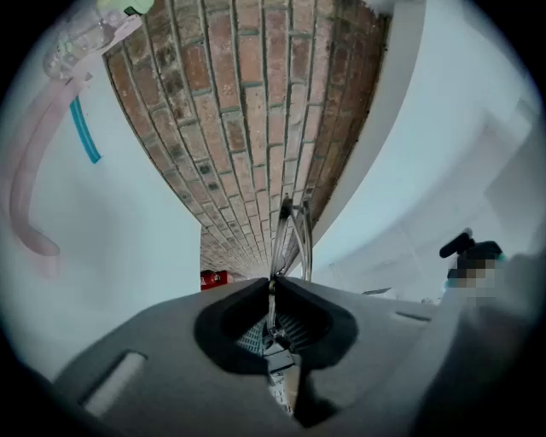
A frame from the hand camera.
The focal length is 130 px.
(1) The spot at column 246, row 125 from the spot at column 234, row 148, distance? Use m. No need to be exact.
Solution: 0.08 meters
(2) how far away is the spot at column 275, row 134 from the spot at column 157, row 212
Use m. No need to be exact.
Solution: 0.42 meters
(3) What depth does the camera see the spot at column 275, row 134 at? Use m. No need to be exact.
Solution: 0.35 meters
